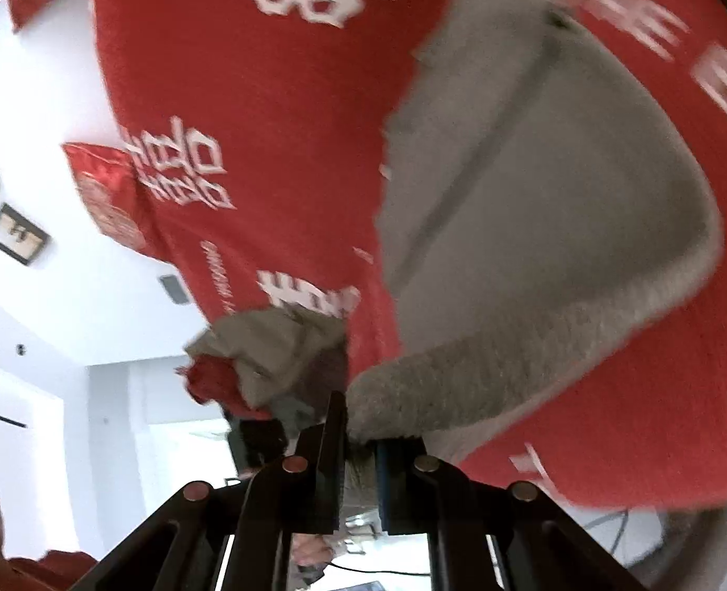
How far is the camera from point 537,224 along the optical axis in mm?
180

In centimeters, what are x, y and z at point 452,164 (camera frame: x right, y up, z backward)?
(8.2, 12.2, -27.5)

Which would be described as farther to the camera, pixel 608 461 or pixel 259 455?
pixel 259 455

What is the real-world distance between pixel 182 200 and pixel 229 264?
26.6 centimetres

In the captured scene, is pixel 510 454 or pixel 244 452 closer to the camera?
pixel 510 454

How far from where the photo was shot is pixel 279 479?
0.067 meters

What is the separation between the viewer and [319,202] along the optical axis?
60.1 centimetres

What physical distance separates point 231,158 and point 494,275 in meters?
0.499

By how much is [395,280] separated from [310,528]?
406mm

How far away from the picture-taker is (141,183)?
590 millimetres

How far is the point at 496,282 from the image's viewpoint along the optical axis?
0.227 metres

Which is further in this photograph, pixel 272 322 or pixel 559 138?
pixel 272 322

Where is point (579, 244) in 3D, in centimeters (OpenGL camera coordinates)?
(12.1, 3.1, -15.1)

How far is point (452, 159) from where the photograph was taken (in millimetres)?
275

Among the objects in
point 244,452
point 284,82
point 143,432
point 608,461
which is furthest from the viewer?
point 143,432

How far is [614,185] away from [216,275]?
973 mm

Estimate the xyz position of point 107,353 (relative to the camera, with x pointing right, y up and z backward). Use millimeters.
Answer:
(-1781, -364, -1699)

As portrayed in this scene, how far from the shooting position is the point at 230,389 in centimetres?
106.1

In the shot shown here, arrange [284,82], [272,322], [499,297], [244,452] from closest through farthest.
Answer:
[499,297]
[244,452]
[284,82]
[272,322]

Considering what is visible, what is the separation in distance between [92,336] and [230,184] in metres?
1.732

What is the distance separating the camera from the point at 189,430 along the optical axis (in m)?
2.634

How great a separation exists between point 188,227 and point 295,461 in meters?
0.803

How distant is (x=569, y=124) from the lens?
5.51 inches
